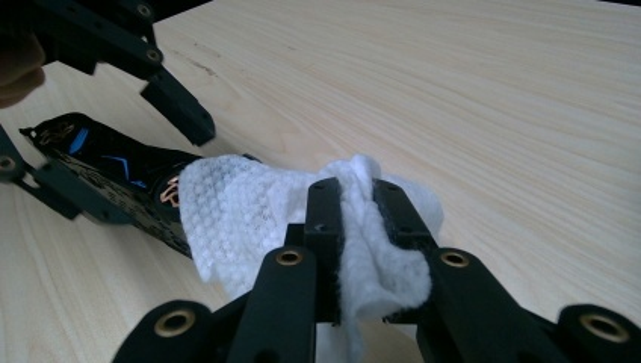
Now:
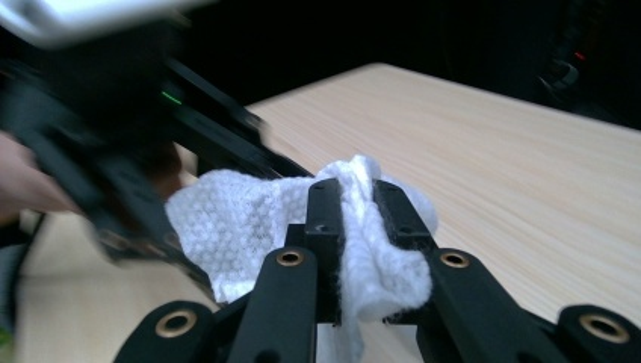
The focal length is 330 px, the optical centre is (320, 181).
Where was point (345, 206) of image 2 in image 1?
moved
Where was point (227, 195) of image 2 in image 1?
moved
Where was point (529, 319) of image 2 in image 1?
on the gripper
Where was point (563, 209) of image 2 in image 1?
[514, 84]
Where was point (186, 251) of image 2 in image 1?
moved
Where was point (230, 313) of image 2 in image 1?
on the gripper
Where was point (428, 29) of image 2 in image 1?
out of view
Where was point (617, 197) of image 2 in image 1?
[572, 66]
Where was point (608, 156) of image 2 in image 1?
[566, 27]
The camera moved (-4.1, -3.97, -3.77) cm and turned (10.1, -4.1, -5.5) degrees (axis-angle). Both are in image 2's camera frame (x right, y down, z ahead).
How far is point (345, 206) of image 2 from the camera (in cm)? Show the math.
In image 1: it moved, so can't triangulate
Depth ≈ 9.6 cm
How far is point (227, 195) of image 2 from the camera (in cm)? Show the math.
In image 1: it moved, so can't triangulate
Depth ≈ 11.4 cm
